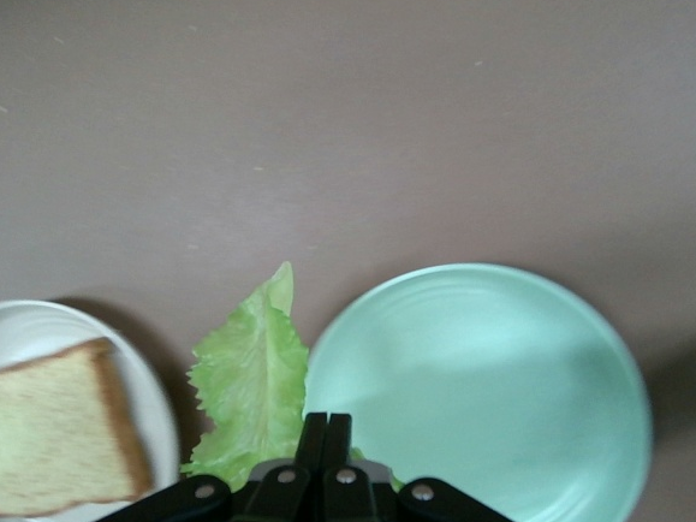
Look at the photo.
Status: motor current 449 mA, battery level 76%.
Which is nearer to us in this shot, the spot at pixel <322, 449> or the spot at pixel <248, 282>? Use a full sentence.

The nearer to the camera, of the spot at pixel <322, 449> and the spot at pixel <248, 282>, is the spot at pixel <322, 449>.

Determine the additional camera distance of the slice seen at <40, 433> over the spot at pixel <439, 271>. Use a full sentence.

The front-to-back separation from the spot at pixel <439, 271> back to the slice seen at <40, 433> is 60 millimetres.

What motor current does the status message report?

449 mA

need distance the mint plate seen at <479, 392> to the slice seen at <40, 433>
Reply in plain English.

Straight-line distance, the mint plate seen at <479, 392> to the slice seen at <40, 433>: 297 millimetres.

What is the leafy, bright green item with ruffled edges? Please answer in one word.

Lettuce

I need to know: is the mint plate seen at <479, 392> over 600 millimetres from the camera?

no

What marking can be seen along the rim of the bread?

The bread has a brown crust along its edge.

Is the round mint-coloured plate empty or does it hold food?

It is empty.

